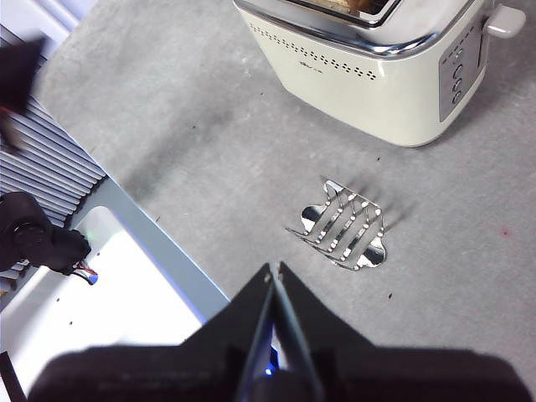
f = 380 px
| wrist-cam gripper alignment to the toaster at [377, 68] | right 0.086m, then up 0.060m |
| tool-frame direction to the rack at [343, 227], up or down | down |
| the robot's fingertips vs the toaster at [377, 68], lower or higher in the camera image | lower |
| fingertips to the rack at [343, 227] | 0.335m |
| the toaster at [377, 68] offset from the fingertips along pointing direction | 0.235m |
